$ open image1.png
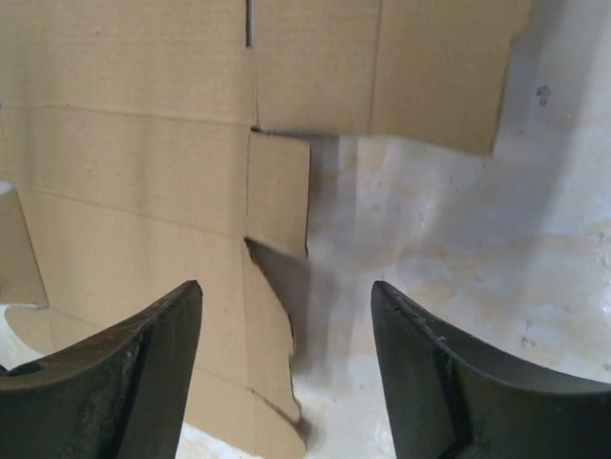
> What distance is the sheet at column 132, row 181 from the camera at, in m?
The z-distance from the camera to the sheet at column 132, row 181 is 0.218 metres.
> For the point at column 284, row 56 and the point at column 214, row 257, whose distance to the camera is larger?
Between the point at column 284, row 56 and the point at column 214, row 257, the one lying at greater depth is the point at column 214, row 257.
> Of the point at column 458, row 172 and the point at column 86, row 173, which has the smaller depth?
Comparing the point at column 458, row 172 and the point at column 86, row 173, the smaller distance from the camera belongs to the point at column 458, row 172.
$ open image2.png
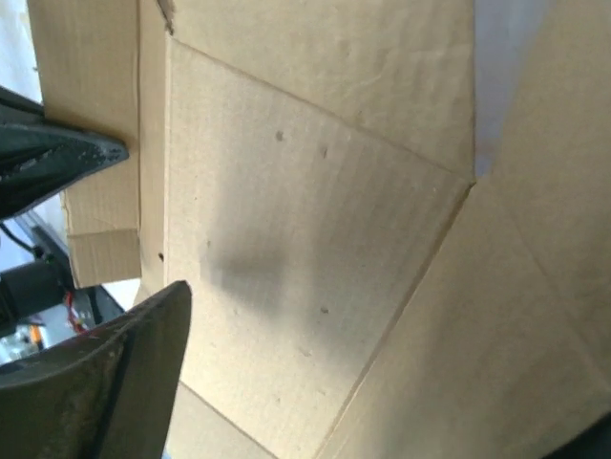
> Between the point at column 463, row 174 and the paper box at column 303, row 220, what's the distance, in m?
Taking depth into account, the point at column 463, row 174 and the paper box at column 303, row 220 are 0.070 metres apart.
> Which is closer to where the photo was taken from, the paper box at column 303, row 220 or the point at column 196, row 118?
Of the paper box at column 303, row 220 and the point at column 196, row 118, the camera is closer to the paper box at column 303, row 220.
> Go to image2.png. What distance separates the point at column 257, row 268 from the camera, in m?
In camera coordinates, the point at column 257, row 268 has a depth of 0.198 metres.
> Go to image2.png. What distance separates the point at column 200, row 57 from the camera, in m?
By my estimate, the point at column 200, row 57 is 0.183 metres from the camera.
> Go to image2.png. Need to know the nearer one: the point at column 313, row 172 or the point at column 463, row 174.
Measured from the camera, the closer of the point at column 313, row 172 and the point at column 463, row 174 is the point at column 463, row 174.
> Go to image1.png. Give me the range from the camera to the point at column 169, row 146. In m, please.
The point at column 169, row 146 is at a depth of 0.199 metres.
